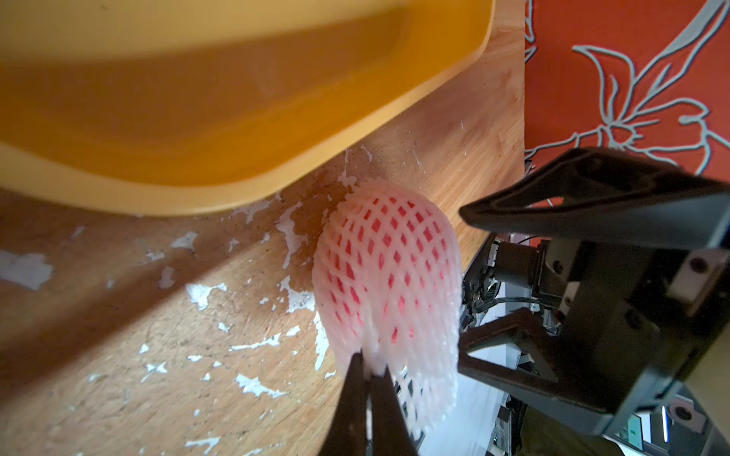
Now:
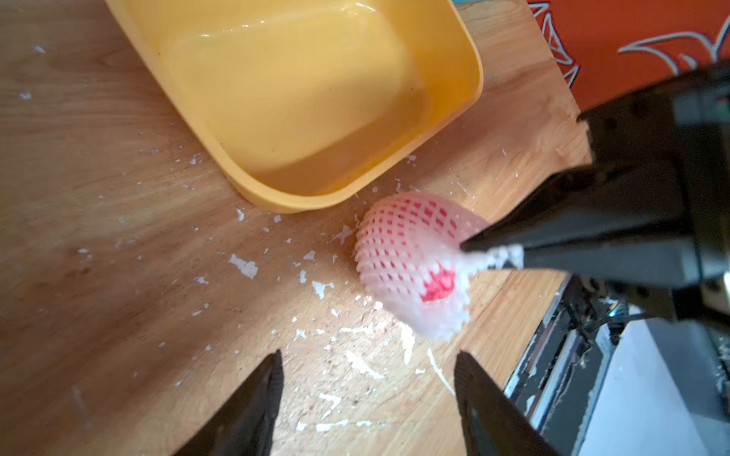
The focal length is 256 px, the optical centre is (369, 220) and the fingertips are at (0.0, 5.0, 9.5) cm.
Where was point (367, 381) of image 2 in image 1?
[262, 403]
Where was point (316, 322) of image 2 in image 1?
[188, 345]
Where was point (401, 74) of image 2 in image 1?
out of view
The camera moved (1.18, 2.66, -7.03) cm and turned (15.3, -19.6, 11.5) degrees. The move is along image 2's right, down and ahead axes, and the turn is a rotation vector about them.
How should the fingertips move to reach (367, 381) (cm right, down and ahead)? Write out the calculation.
Match in image 1: (262, 403)
Lens distortion: small
Without the rotation = (262, 403) rotated by (-15.3, 19.6, -11.5) degrees = (392, 529)
Parallax in y = 529 - 381 = 148 px
Pixels from centre = 529 - 220 = 309 px
Depth = (focal length · move down - pixels from centre · move ahead) / parallax = (256 · 2.66 - 309 · (-7.03)) / 148 = (680.96 - (-2172.27)) / 148 = 2853.23 / 148 = 19.3 cm
Right of the camera ≈ -0.2 cm
Down from the camera ≈ 11.4 cm
From the fingertips = (right, down, depth) - fingertips = (-0.2, 11.4, 19.3) - (0.0, 5.0, 9.5) = (-0.2, 6.4, 9.8) cm
Would the fingertips close on that exact spot? no
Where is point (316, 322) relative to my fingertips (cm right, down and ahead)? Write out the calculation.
Match in image 1: (188, 345)
Lens distortion: small
Without the rotation = (188, 345) rotated by (-15.3, 19.6, -11.5) degrees = (310, 443)
Parallax in y = 443 - 322 = 121 px
Pixels from centre = 443 - 220 = 223 px
Depth = (focal length · move down - pixels from centre · move ahead) / parallax = (256 · 2.66 - 223 · (-7.03)) / 121 = (680.96 - (-1567.69)) / 121 = 2248.65 / 121 = 18.6 cm
Right of the camera ≈ -3.9 cm
Down from the camera ≈ 6.9 cm
From the fingertips = (right, down, depth) - fingertips = (-3.9, 6.9, 18.6) - (0.0, 5.0, 9.5) = (-3.9, 1.9, 9.1) cm
Would the fingertips close on that exact spot? no
